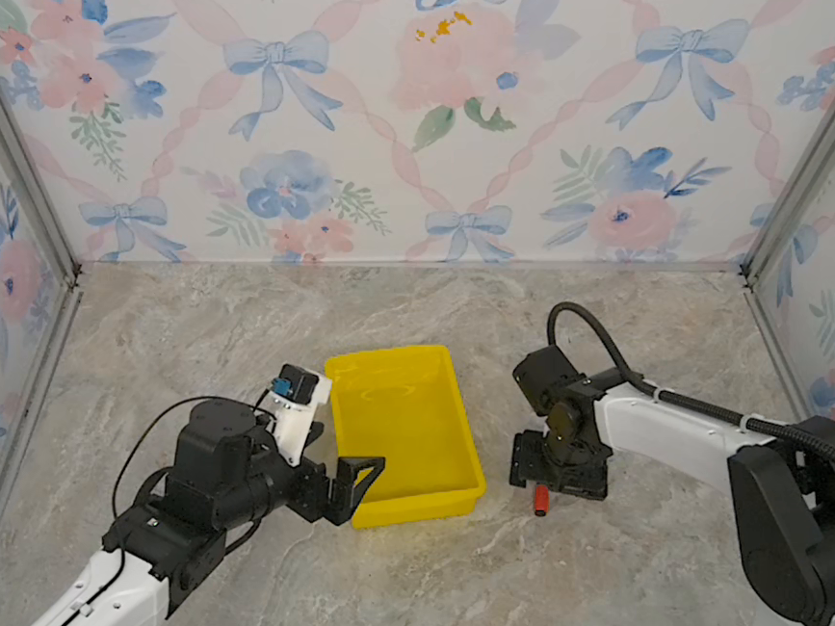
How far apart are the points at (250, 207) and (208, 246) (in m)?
0.116
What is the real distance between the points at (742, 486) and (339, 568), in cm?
52.2
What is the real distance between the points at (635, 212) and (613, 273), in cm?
10.8
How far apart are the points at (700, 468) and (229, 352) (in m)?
0.723
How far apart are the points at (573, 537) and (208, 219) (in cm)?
74.5
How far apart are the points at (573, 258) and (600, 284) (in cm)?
7.5
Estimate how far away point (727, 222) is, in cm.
119.9
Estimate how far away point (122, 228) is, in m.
1.205
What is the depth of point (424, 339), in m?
1.133
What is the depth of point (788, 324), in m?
1.183
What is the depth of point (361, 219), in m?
1.188
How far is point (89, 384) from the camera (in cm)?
108.1
